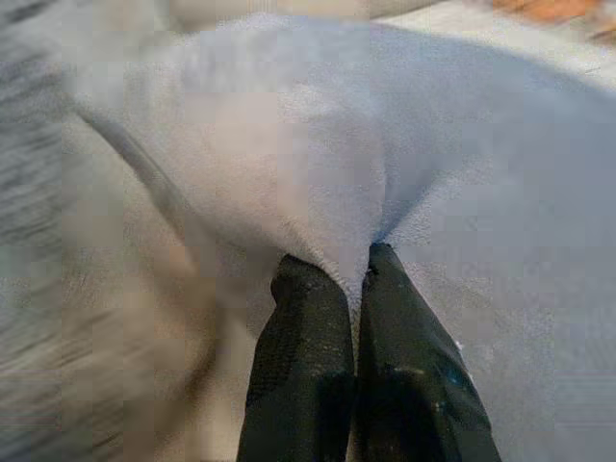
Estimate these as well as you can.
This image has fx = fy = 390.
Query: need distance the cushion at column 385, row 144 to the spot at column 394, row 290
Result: ~0.045 m
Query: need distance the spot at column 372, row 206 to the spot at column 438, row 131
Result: ~0.050 m
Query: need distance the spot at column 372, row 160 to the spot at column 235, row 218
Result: ~0.035 m
